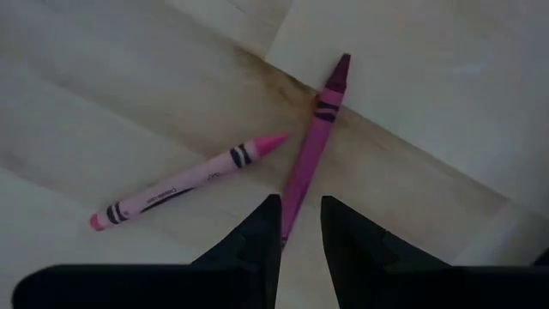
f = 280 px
Seen from the camera, in which direction would pushing the pink crayon at x=184, y=183 sideways first bring it nearer to the magenta crayon at x=310, y=154: left or right?
Right.

In image terms, which way, left or right, should the gripper shift to go from the pink crayon at x=184, y=183 over to the magenta crayon at x=310, y=154?
Right.

